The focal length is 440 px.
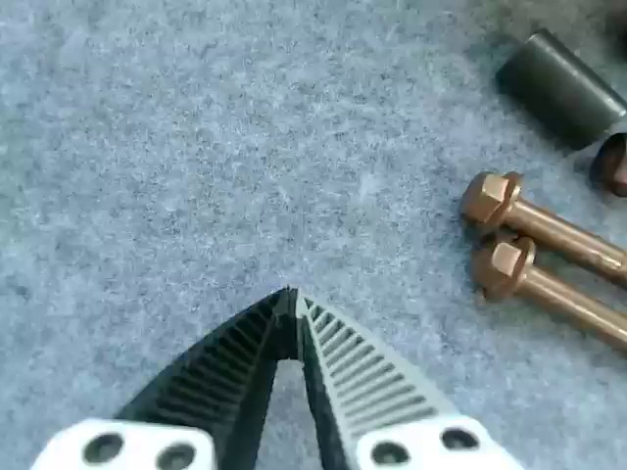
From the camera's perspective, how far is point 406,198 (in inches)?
5.40

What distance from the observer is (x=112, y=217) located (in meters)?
0.141

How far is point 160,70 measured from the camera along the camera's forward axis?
144mm

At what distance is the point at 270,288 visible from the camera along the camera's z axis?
137 mm

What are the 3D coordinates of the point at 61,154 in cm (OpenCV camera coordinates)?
(-8.2, -2.6, 14.4)

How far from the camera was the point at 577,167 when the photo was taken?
5.33 inches

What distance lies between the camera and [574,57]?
0.125 meters

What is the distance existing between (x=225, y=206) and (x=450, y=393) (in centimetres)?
8.9

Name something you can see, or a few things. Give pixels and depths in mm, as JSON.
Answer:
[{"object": "dark sleeve", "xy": [563, 88], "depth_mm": 124}]

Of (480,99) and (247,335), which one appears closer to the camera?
(247,335)

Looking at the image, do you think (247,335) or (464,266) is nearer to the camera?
(247,335)

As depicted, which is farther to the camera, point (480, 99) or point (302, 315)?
point (480, 99)

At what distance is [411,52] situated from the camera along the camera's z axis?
0.141 metres

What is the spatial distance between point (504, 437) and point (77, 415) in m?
0.128

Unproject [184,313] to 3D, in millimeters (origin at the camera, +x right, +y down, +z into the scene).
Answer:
(-40, 25, 137)

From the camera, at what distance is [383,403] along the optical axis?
84 millimetres

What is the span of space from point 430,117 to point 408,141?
0.034 ft

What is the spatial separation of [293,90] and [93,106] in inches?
2.58
